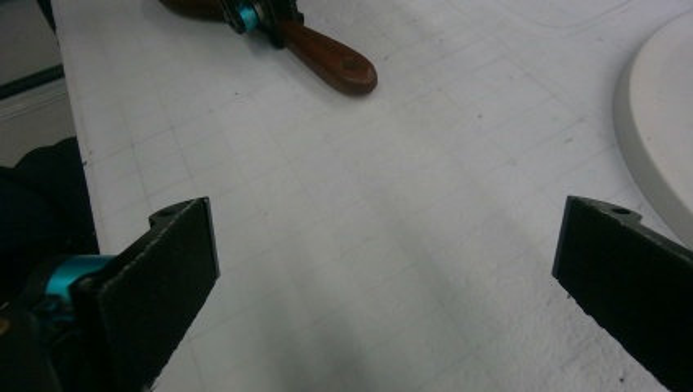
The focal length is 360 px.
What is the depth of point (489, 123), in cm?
18.5
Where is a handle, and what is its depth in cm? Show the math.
Pixel: (335, 61)
Endpoints: (315, 73), (335, 40)
Size in the image = √((335 − 315)² + (73 − 40)²) = 39 px
Real size ≈ 2.2 cm
Depth = focal length × real size ÷ size in the image = 360 × 2.2 ÷ 39 = 20.3 cm
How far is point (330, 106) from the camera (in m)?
0.200
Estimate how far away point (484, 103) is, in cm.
19.2
